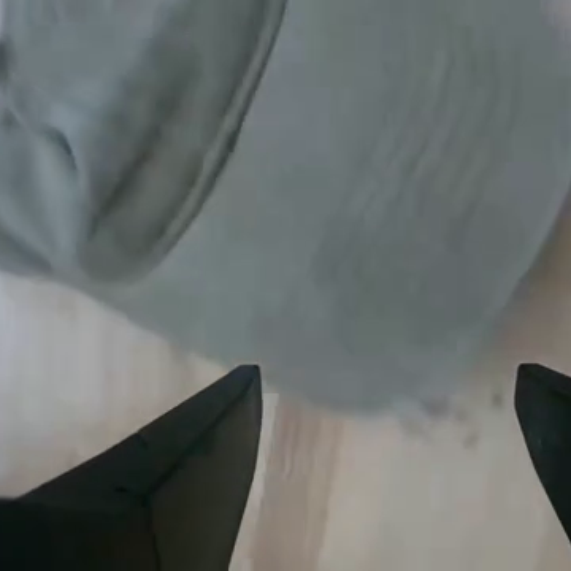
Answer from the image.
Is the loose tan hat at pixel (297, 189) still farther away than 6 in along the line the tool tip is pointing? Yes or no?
No

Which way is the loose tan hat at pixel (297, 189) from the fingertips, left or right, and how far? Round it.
Left 0.02 m

